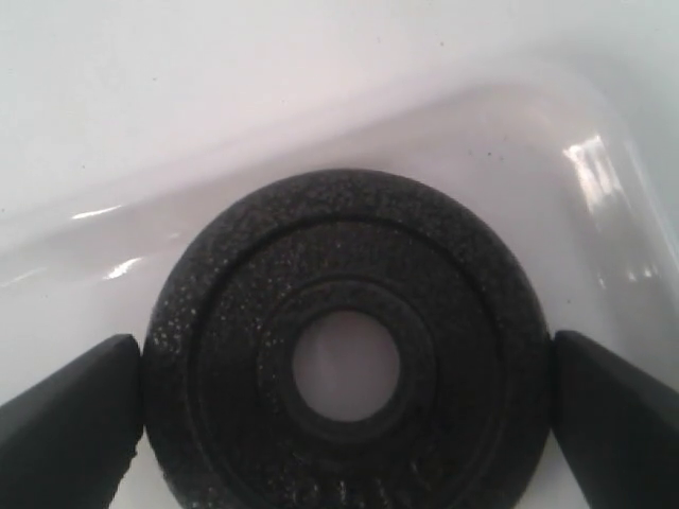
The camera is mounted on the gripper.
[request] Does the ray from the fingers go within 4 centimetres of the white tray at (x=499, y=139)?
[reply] No.
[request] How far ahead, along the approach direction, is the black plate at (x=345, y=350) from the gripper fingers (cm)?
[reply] Close to 1.0 centimetres.
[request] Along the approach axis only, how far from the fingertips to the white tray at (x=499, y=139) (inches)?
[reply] Looks like 1.5 inches.
